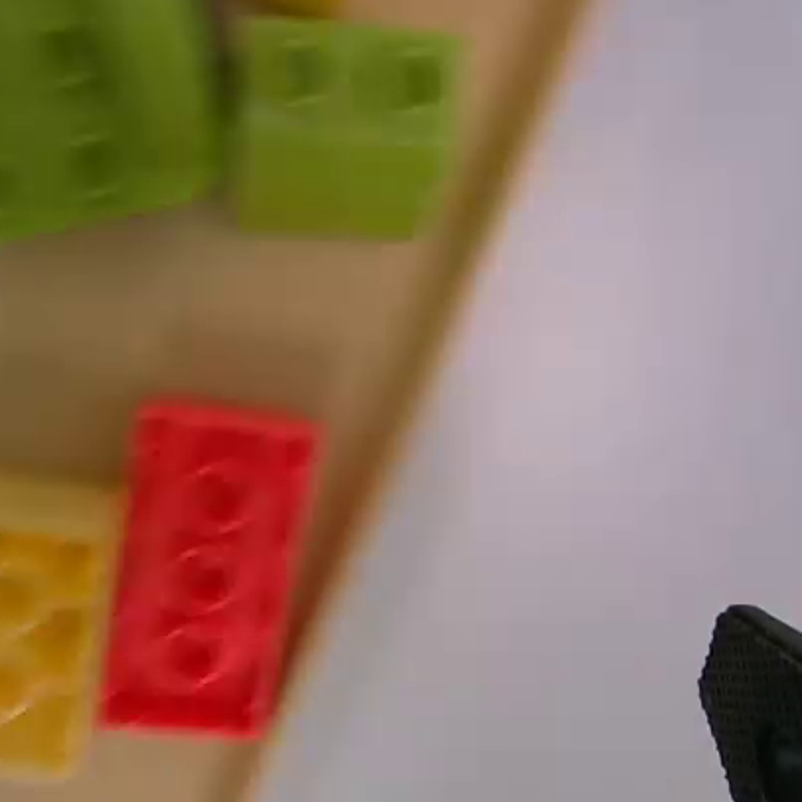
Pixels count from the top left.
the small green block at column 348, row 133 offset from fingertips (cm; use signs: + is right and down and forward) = (0.2, -5.4, 5.4)
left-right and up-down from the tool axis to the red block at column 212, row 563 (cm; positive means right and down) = (-2.4, 2.6)
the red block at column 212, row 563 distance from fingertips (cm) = 5.9
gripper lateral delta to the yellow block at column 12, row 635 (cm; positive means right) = -5.7
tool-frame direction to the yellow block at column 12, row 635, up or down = down
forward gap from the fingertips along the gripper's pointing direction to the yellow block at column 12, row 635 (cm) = 3.0
